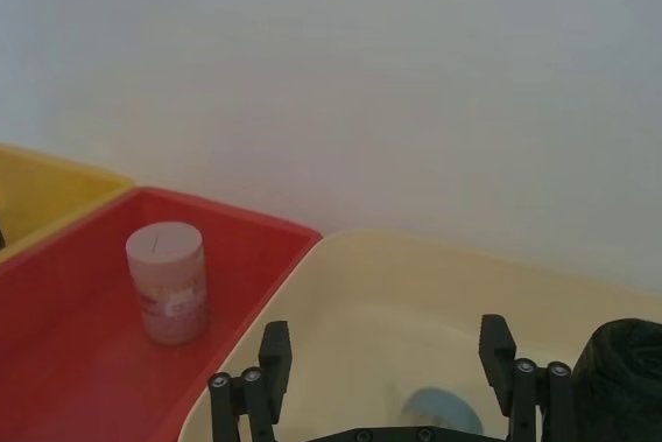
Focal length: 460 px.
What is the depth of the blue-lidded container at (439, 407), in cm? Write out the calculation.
True size ≈ 5.0 cm
Edges: (405, 403), (476, 414)
Size in pixels = √((476 − 405)² + (414 − 403)²) = 72 px
Depth = focal length × true size / size in pixels = 460 × 5.0 / 72 = 31.9 cm
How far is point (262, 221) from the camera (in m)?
0.375
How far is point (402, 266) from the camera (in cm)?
37.8
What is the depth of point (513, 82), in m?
0.354
